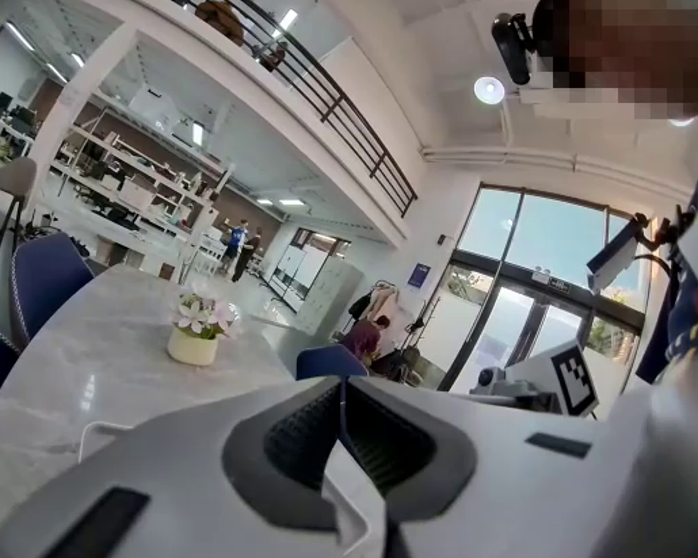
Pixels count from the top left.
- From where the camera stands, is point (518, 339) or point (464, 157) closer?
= point (518, 339)
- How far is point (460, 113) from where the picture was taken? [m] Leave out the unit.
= 3.34
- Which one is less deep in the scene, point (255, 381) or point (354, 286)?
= point (255, 381)
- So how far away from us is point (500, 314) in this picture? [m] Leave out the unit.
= 2.98
